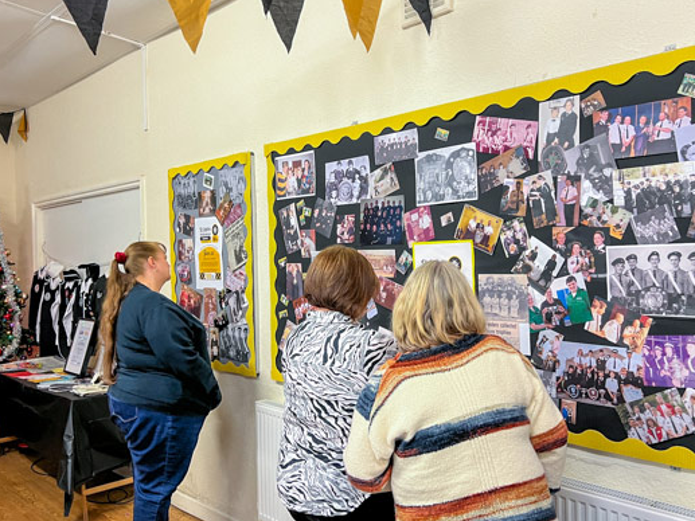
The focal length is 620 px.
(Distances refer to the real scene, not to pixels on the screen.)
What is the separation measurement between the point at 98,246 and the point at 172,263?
126 centimetres

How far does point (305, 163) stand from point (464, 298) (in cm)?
149

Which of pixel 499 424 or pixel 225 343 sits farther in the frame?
pixel 225 343

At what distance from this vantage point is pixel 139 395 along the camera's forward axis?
2582 mm

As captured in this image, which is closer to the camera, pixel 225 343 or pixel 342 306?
pixel 342 306

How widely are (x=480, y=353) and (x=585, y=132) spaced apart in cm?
83

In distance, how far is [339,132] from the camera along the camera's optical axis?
101 inches

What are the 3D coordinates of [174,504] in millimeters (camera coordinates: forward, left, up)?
(3712, 1041, -1464)

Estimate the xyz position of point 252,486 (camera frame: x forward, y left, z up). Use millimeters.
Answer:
(3126, 483, -1145)

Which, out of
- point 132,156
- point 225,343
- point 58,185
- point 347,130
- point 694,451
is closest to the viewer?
point 694,451

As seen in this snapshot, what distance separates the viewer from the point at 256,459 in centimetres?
313

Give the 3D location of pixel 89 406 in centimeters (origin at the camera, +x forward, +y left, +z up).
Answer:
(348, 145, -82)

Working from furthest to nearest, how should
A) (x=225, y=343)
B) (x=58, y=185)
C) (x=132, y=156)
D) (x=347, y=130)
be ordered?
1. (x=58, y=185)
2. (x=132, y=156)
3. (x=225, y=343)
4. (x=347, y=130)

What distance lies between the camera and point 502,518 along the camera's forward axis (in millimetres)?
1350

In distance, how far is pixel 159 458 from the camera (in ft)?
8.65

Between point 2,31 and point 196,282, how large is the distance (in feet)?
6.52

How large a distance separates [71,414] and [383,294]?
80.8 inches

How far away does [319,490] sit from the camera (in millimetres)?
1656

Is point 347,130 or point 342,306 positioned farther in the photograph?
point 347,130

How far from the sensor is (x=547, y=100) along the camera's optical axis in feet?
6.17

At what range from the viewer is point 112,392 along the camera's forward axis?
267 cm

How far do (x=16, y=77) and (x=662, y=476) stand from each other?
4827 millimetres

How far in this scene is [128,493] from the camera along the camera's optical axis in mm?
3935
